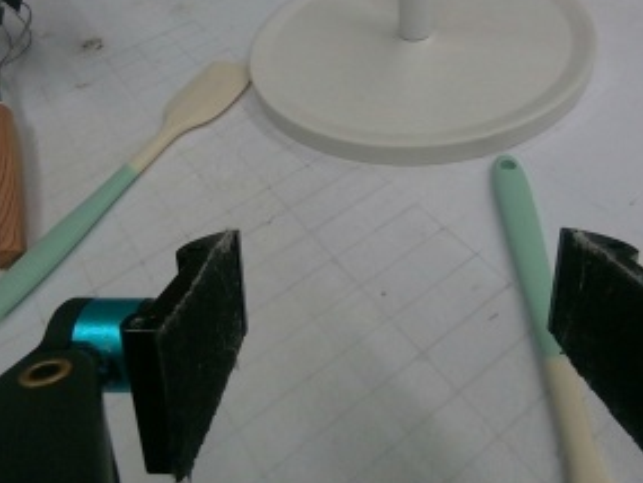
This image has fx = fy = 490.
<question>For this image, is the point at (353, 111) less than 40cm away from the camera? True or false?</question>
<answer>true</answer>
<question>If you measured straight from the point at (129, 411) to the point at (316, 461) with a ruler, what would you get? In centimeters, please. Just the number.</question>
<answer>7.5</answer>
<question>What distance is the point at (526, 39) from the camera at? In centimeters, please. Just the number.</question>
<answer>27.5</answer>
